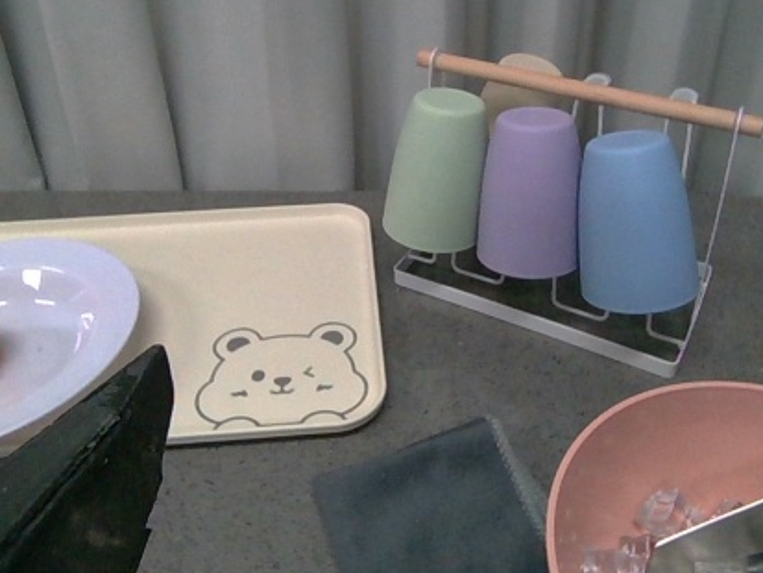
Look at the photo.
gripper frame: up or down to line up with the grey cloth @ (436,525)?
Down.
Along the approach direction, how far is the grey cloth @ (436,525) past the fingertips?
Roughly 18.3 centimeters.
